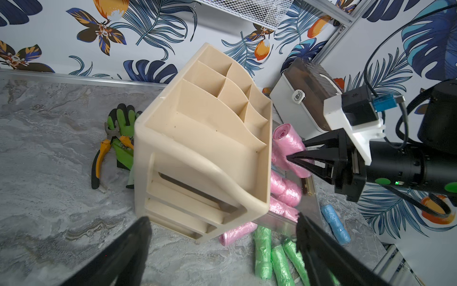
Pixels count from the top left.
Compared with the jaws, is the green glove near (124, 118) on the left or the right?
a) right
b) left
b
How far must I push the gripper forward so the fingertips line up with the green glove near (124, 118)?
a) 336 mm
b) 493 mm
a
